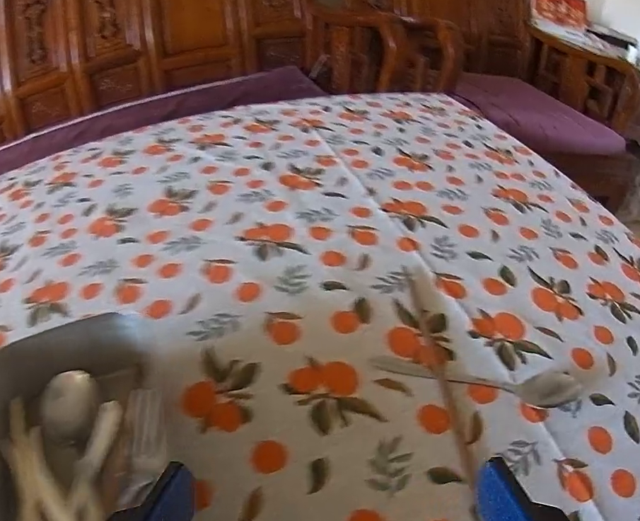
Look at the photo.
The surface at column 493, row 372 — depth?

269 mm.

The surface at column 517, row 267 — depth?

359 mm.

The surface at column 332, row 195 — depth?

438 mm.

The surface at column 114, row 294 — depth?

329 mm.

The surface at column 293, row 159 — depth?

505 mm.

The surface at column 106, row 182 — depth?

483 mm.

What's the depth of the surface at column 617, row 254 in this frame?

389 mm.

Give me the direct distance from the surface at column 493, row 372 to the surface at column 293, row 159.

339 mm.

